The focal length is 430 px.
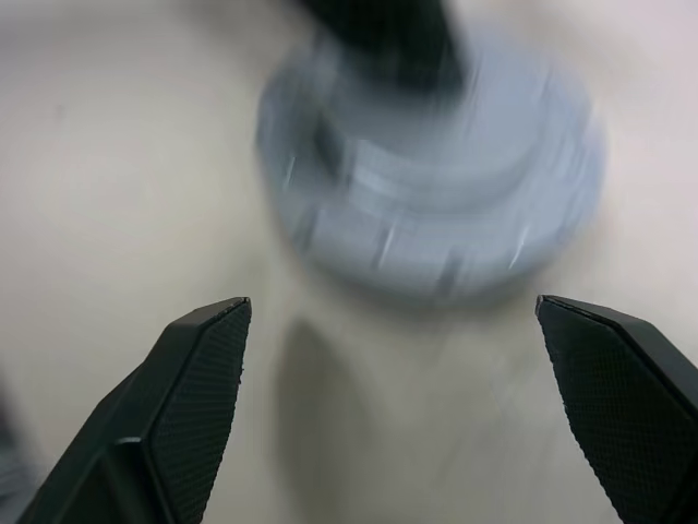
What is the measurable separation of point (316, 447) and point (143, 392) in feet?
0.181

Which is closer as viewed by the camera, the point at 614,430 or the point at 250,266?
the point at 614,430

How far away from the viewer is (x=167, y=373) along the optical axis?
0.063m

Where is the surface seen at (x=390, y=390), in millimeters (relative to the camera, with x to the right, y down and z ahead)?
(12, 32, 109)

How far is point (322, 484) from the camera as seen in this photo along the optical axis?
0.100 meters

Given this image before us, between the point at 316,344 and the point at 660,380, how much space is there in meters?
0.074

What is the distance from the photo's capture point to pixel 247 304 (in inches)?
3.73

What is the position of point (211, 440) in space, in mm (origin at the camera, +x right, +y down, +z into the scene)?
(-22, 30, 72)

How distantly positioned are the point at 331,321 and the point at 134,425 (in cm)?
6.5

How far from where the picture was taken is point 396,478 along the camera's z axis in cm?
10.0

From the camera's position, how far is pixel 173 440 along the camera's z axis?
0.060 m

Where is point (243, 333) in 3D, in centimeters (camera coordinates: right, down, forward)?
(-2.1, 1.5, 9.3)

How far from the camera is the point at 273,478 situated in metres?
0.099

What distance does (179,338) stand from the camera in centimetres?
7.1

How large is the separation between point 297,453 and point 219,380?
37mm

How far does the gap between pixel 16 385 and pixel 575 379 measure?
13.2 centimetres

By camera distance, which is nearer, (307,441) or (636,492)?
(636,492)

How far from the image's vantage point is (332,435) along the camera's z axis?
105 mm

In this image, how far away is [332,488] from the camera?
0.326 feet
